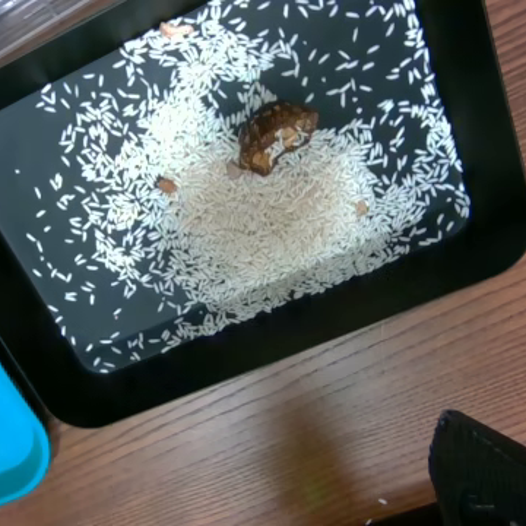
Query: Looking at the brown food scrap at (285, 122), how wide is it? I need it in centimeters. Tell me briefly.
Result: 2.6 centimeters, roughly.
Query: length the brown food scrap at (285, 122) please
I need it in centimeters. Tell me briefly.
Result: Probably 4.2 centimeters.
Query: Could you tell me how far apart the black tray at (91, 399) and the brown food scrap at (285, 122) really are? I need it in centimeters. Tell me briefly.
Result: Somewhere around 19.5 centimeters.
